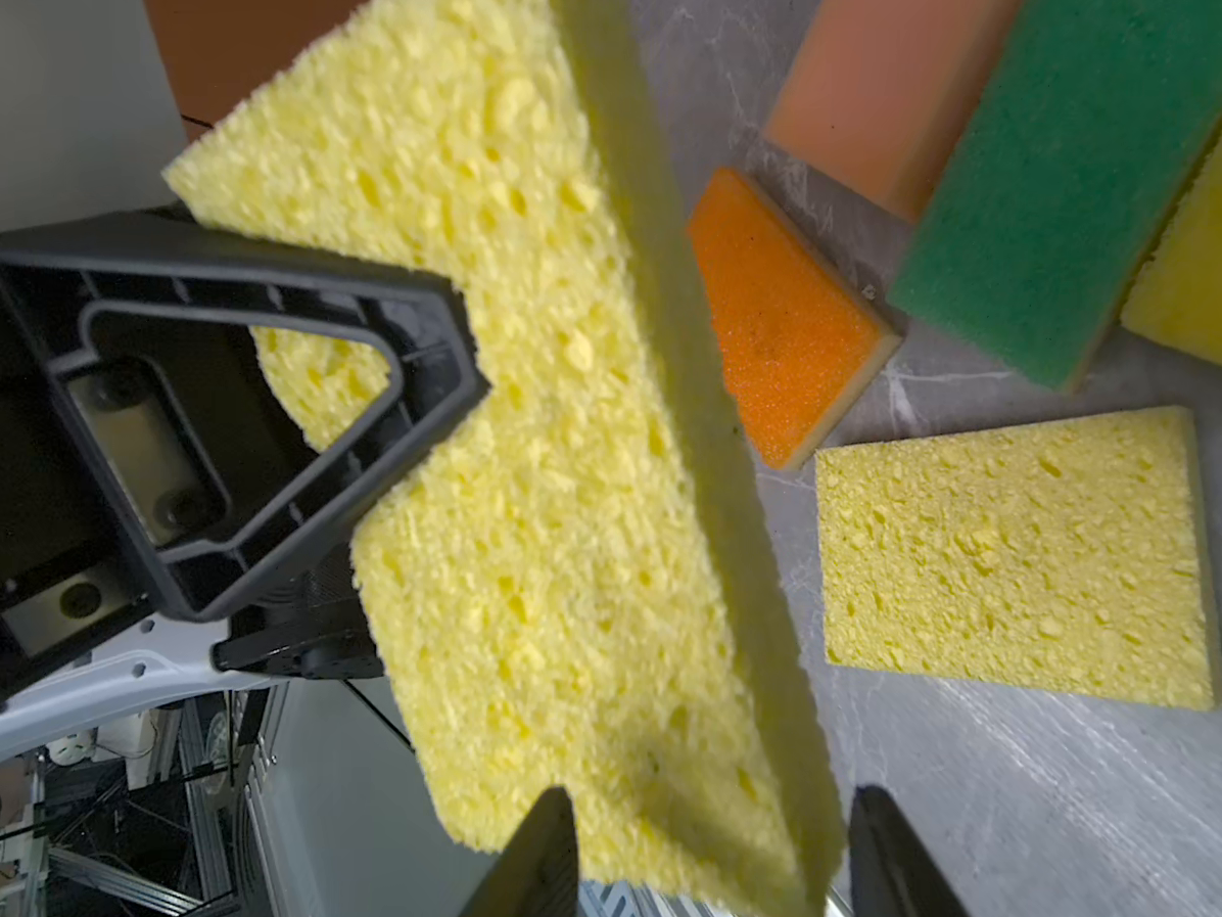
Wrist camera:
how long is the pale yellow sponge at pixel (1016,564)
Round it. Spell it out.
Answer: Twelve centimetres.
between the green sponge at pixel (1138,32) and the bright orange rectangular foam sponge at pixel (805,348) which is further from camera
Answer: The bright orange rectangular foam sponge.
